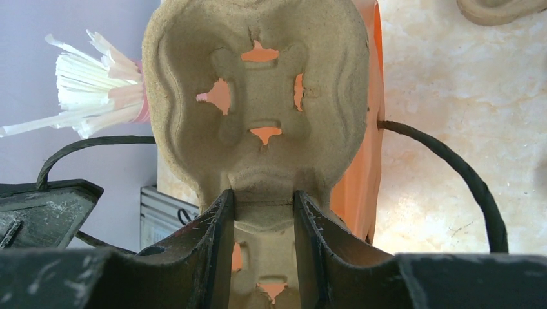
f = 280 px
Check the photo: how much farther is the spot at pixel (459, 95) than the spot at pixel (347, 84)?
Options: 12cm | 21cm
21cm
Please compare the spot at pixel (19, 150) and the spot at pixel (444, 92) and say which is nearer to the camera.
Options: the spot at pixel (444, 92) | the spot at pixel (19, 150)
the spot at pixel (444, 92)
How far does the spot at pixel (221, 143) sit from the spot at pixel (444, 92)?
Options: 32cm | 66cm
32cm
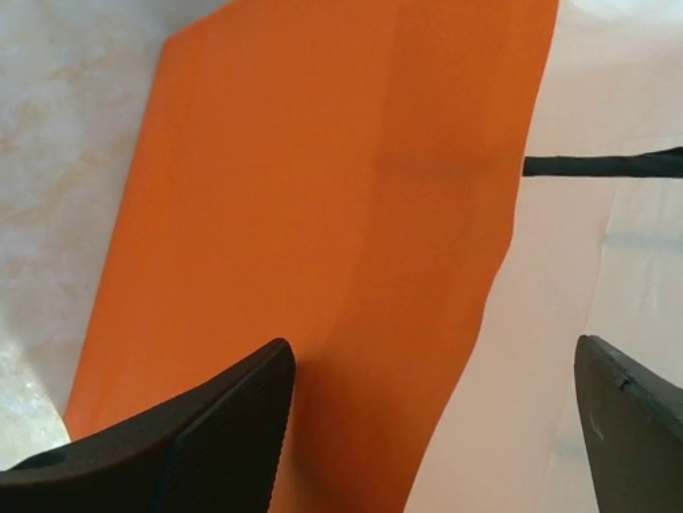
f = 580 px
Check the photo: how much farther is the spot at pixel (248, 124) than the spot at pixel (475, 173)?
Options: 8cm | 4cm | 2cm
8cm
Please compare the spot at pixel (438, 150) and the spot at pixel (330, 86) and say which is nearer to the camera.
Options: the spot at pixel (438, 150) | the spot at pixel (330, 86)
the spot at pixel (438, 150)
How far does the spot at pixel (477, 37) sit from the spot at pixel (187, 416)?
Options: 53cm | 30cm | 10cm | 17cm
10cm
